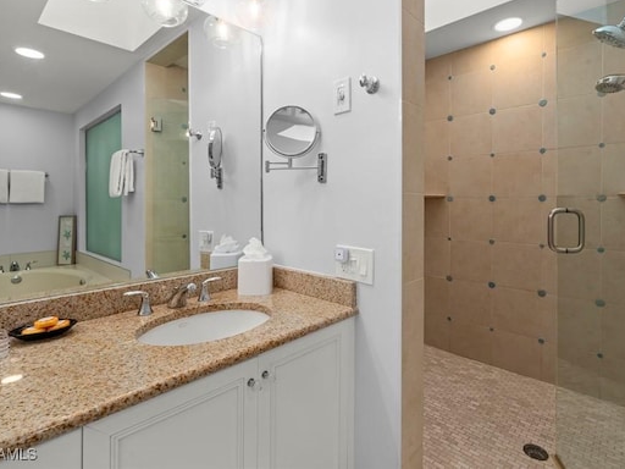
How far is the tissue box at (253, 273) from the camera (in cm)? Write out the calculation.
Edge pixels: (247, 255), (247, 296)
Actual size ≈ 17.8 cm
Size in the image = 296 − 255 = 41 px
Focal length ≈ 330 px
Distance from the camera = focal length × actual size ÷ size in the image = 330 × 17.8 ÷ 41 = 143.3 cm
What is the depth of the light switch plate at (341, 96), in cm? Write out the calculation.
Edge pixels: (342, 78), (342, 114)
Actual size ≈ 14.3 cm
Size in the image = 114 − 78 = 36 px
Distance from the camera = focal length × actual size ÷ size in the image = 330 × 14.3 ÷ 36 = 131.1 cm
